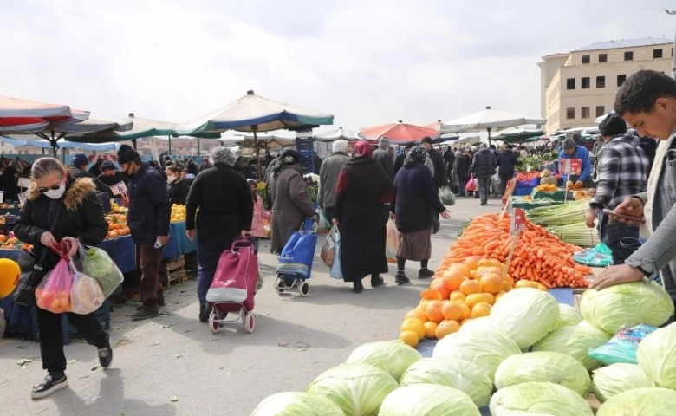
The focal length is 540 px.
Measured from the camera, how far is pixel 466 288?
3.54 metres

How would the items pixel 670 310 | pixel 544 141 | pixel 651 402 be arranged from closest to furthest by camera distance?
1. pixel 651 402
2. pixel 670 310
3. pixel 544 141

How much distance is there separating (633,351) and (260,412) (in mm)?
1298

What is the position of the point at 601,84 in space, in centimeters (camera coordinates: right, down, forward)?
(3432, -1611, 7038)

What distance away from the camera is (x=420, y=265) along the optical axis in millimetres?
8203

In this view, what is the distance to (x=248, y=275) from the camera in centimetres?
565

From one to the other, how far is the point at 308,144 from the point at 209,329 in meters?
14.3

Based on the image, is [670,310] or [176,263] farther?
[176,263]

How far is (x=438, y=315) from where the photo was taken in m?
3.26

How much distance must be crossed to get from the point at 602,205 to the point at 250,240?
12.0 feet

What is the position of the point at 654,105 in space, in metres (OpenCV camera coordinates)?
(1.26, -0.41, 2.14)

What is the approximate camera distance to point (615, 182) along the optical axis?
14.9 ft

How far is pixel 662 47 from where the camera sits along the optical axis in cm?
6769

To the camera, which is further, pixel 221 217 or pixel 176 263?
pixel 176 263

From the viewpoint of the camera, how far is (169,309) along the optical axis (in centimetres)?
671

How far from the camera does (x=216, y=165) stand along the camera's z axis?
19.9 ft

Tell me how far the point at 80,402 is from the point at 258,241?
20.6ft

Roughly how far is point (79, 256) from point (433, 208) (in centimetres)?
462

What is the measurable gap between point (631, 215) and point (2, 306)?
601 centimetres

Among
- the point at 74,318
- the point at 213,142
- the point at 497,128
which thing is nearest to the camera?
the point at 74,318

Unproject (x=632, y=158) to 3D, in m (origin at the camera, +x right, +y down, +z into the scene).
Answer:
(2.43, -0.41, 4.46)

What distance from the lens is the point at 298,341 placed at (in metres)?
5.36
